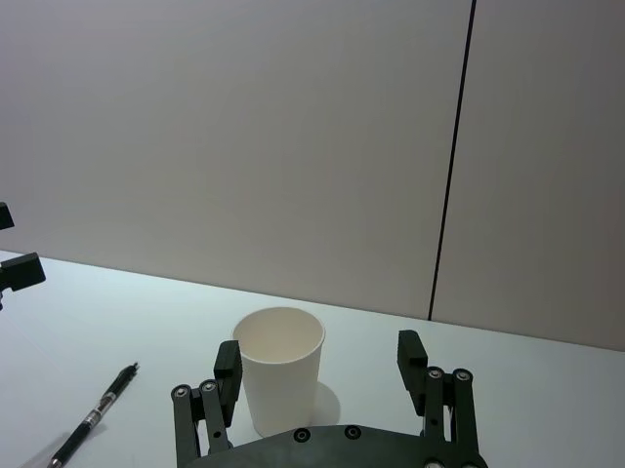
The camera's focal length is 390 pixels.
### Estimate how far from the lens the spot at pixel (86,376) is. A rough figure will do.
18 in

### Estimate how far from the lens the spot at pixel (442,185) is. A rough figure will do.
19 in

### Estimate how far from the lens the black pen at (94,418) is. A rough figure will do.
16 in

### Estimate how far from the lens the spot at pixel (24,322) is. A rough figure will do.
22 in

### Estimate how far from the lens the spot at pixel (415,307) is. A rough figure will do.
22 in

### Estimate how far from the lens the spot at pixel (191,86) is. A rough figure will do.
21 in

